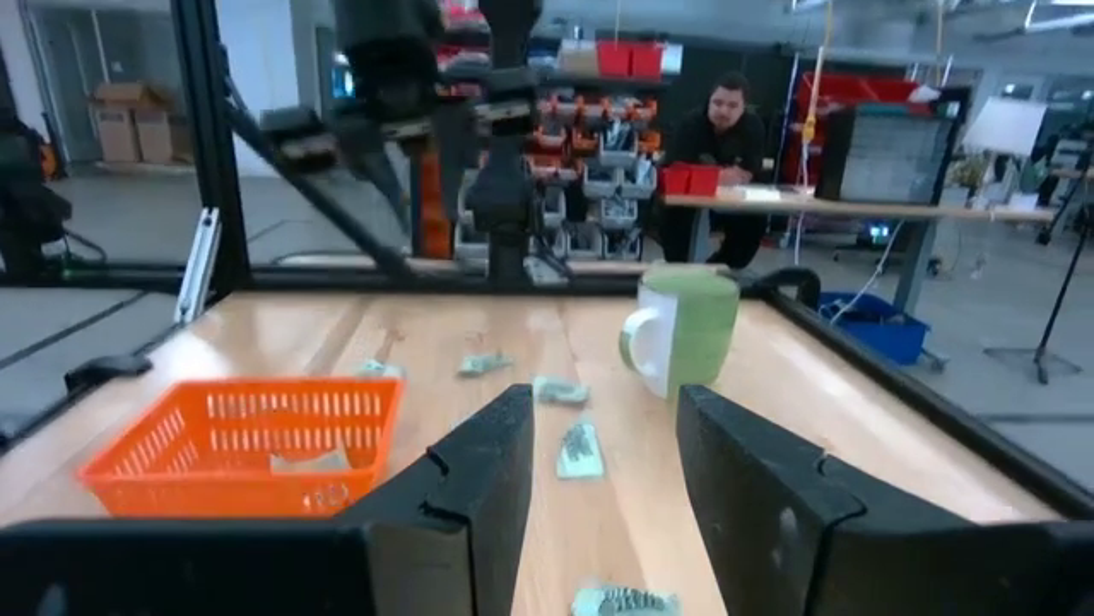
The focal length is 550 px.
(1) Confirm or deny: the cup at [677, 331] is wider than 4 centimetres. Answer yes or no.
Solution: Yes
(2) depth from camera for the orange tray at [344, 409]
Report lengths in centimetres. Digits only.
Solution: 38.8
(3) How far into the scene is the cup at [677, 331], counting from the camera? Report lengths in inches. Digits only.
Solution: 18.1
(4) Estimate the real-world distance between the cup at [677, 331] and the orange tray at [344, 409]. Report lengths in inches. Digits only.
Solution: 10.5
